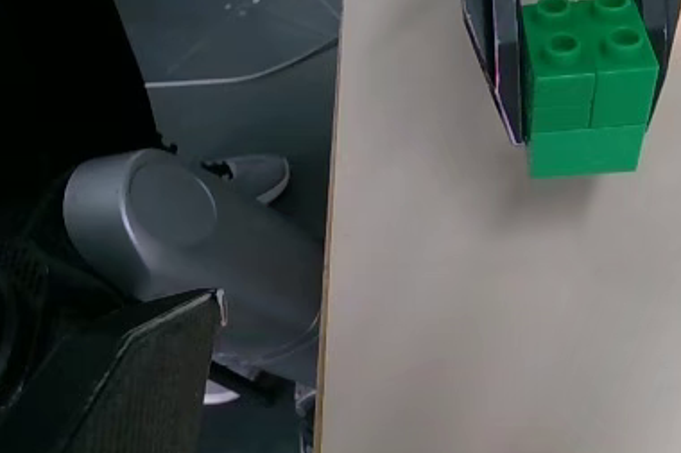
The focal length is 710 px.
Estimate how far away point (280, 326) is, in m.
0.462
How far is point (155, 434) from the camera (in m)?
0.077
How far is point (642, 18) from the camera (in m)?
0.194
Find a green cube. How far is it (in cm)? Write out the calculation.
Location: (590, 149)
Edges: (530, 156), (640, 147)
Span in the image = √((640 − 530)² + (156 − 147)²) = 110 px
Physical span ≈ 3.0 cm
Depth = focal length × physical span ÷ span in the image = 710 × 3.0 ÷ 110 = 19.4 cm
